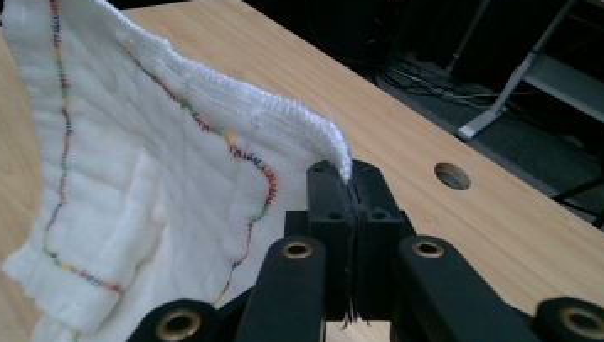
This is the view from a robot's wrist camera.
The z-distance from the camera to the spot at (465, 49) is 209.6 centimeters.
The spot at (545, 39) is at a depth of 169.2 centimeters.
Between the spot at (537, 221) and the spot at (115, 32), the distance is 48.0 centimeters.
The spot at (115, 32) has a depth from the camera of 14.8 centimeters.
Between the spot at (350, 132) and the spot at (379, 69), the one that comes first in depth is the spot at (350, 132).
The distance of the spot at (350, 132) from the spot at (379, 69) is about 157.2 centimeters.
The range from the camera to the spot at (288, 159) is 11.9 centimeters.
